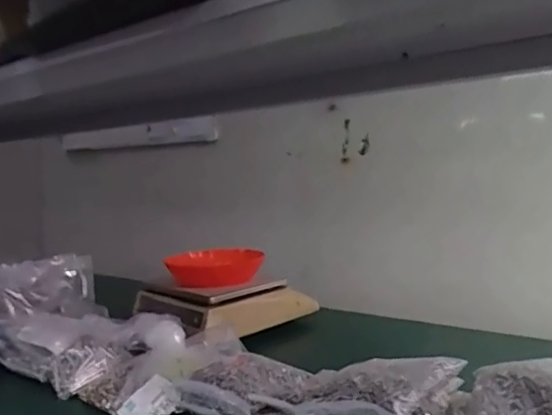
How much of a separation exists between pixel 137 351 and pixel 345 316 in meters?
0.49

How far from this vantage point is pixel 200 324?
1038 mm

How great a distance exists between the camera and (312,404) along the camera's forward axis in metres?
0.63

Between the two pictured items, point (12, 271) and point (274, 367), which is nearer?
point (274, 367)

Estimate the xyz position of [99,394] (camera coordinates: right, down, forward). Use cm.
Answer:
(-27.0, 28.4, 80.5)

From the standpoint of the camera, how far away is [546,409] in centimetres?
52.4

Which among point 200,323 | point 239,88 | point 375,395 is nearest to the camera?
point 375,395

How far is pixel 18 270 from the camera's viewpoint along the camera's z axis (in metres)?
1.18

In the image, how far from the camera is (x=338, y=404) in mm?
605

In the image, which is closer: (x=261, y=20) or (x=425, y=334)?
(x=261, y=20)

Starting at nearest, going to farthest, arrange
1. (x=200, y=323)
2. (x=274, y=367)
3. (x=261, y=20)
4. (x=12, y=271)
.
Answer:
1. (x=261, y=20)
2. (x=274, y=367)
3. (x=200, y=323)
4. (x=12, y=271)

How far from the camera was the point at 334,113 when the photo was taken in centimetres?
210.2

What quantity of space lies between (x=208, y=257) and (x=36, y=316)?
0.40 m

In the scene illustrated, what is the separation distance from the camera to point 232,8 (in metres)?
0.47

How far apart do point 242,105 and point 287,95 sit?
7.2 cm

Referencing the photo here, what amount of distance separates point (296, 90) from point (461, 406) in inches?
18.49

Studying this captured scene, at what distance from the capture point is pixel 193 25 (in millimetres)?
477

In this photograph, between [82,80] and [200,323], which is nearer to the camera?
[82,80]

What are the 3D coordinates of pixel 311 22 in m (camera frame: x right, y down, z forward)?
(0.028, -0.147, 0.419)

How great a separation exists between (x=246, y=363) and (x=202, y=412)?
3.95 inches

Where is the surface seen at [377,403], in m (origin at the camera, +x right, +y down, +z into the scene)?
(0.111, 0.214, 0.576)

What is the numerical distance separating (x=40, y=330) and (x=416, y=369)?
668mm

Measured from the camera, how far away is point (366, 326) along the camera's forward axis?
1178 millimetres
